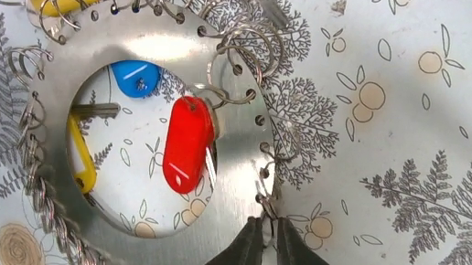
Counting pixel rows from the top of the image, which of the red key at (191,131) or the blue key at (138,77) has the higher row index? the red key
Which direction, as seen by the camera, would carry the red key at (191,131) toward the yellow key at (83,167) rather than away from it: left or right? left
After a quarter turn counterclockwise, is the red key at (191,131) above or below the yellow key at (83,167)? above
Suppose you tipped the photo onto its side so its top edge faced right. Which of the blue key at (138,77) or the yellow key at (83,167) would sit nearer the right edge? the blue key
